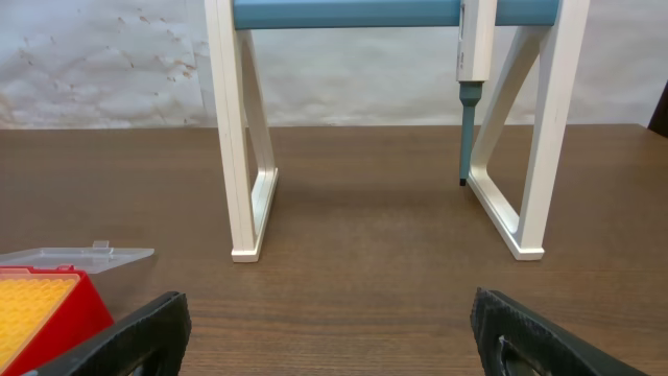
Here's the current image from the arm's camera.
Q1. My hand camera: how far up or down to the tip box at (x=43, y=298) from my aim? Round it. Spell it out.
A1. down by four inches

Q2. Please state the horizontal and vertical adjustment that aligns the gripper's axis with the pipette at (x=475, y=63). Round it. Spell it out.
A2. right by four inches / up by one inch

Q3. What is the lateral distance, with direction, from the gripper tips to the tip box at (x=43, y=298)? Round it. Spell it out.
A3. left by eight inches

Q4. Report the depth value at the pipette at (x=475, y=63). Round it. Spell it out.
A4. ten inches

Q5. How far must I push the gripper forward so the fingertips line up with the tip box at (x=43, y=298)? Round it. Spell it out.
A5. four inches

